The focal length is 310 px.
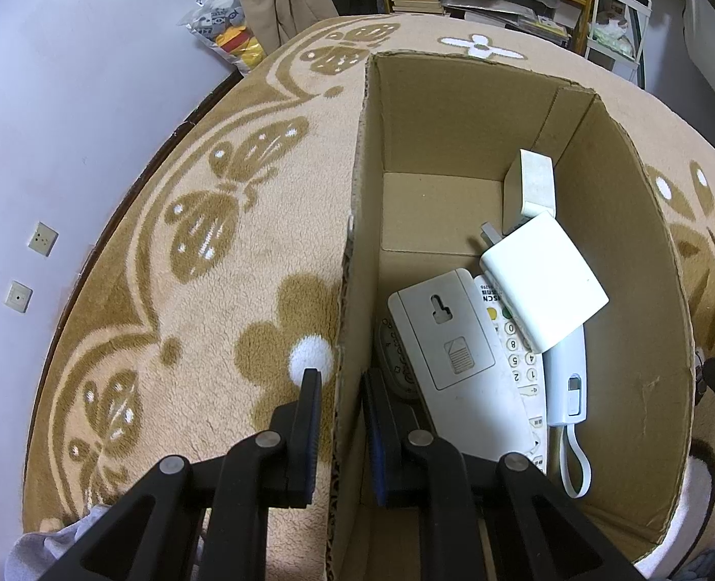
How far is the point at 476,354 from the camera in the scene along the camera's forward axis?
0.144 meters

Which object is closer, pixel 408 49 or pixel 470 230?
pixel 470 230

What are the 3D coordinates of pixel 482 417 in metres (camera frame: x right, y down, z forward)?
(0.061, 0.061, 0.136)

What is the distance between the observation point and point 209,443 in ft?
0.596

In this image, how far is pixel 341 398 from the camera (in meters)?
0.081

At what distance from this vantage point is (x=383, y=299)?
196 millimetres

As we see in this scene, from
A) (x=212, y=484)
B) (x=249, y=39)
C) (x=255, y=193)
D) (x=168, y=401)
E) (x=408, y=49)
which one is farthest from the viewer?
(x=249, y=39)

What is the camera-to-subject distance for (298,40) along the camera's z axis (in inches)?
15.42

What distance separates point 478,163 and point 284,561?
0.311 metres

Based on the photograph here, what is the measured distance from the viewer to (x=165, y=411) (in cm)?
19.3

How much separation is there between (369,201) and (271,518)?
0.197m

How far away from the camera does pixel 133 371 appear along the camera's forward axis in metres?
0.219

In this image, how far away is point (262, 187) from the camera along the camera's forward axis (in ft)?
0.850

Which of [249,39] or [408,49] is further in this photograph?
[249,39]

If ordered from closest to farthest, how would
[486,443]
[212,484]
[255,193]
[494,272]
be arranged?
[212,484] < [486,443] < [494,272] < [255,193]

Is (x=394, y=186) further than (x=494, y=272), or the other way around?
(x=394, y=186)

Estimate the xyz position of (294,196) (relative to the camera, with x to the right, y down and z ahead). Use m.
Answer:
(-0.051, -0.078, 0.248)

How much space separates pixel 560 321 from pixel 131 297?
337 millimetres

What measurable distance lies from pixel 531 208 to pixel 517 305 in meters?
0.063

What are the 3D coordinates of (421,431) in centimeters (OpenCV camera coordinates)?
(1.8, 3.9, 7.9)

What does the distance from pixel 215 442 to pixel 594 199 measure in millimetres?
292

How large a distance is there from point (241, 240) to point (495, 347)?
0.661ft

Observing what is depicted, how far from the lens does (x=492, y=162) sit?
0.664 feet
